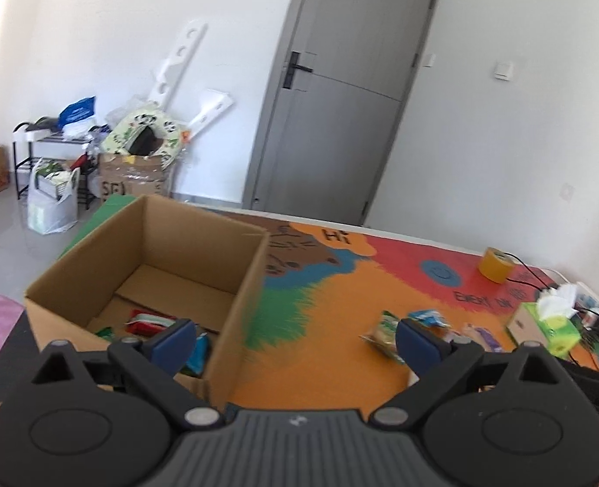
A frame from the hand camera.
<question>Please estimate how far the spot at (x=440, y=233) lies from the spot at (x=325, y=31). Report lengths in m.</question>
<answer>1.285 meters</answer>
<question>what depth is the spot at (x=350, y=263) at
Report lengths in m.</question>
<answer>0.528 meters</answer>
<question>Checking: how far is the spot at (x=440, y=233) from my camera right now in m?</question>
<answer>1.425 meters</answer>
